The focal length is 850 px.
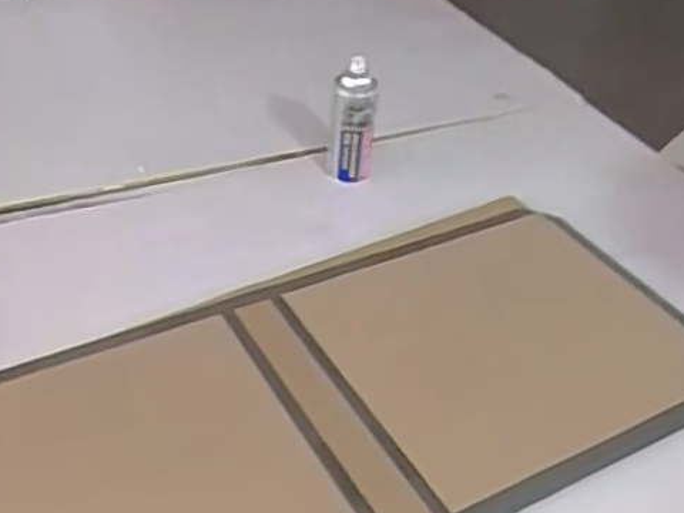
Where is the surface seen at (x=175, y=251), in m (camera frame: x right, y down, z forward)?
(-0.238, -0.007, 1.212)

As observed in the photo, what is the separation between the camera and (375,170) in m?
1.301

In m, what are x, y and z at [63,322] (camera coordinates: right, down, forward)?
(-0.421, 0.100, 1.278)

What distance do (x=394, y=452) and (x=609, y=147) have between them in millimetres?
779

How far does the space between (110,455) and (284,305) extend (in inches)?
11.49

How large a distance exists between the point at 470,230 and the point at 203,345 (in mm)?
426

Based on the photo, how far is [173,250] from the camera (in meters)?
1.211

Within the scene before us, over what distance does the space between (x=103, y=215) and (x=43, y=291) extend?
160 mm

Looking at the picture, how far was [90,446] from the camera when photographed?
80.2 centimetres

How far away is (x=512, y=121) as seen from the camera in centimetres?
144.7

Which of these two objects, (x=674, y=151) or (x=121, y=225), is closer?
(x=121, y=225)

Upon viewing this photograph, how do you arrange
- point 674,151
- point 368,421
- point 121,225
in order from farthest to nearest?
point 674,151 > point 121,225 > point 368,421

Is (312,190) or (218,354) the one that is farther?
(312,190)

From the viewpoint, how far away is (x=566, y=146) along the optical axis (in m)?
1.420

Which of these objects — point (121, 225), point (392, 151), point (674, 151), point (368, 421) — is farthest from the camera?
point (674, 151)

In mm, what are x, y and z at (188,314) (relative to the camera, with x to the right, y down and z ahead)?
(-184, 69, 1016)

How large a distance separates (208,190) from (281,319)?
31.0 cm

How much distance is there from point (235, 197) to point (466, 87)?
0.461 metres

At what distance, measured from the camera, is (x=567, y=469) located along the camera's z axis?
882 mm

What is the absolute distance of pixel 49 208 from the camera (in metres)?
1.152

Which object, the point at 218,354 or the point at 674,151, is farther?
the point at 674,151

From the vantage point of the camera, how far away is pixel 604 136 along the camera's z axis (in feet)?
4.839

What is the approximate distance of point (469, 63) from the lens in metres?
1.416
